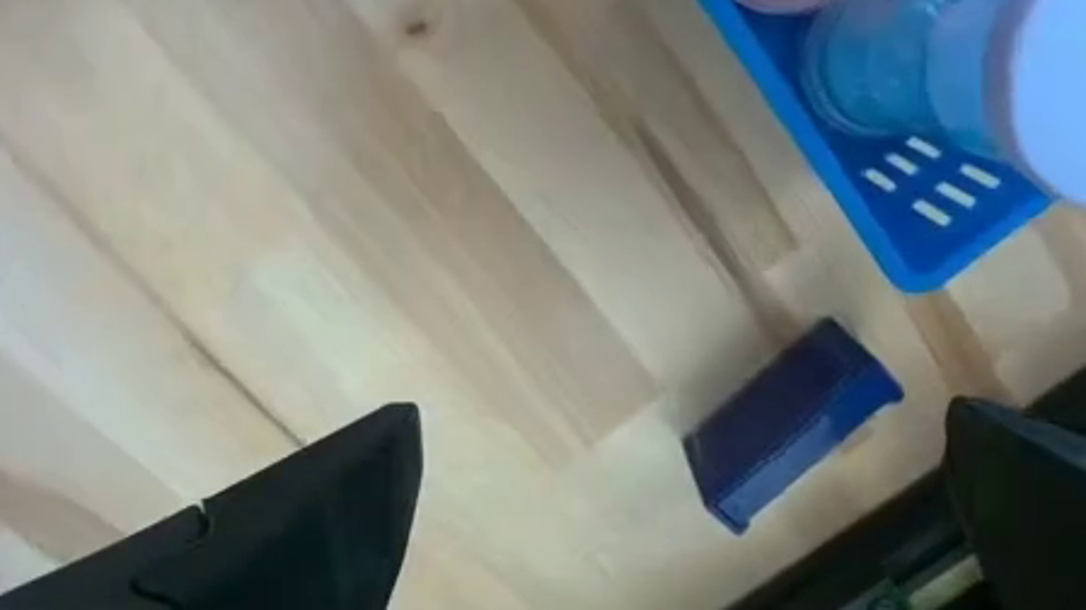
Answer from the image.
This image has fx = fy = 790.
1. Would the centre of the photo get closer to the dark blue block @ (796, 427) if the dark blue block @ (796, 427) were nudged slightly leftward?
yes
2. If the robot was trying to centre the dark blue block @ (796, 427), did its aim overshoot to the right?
no
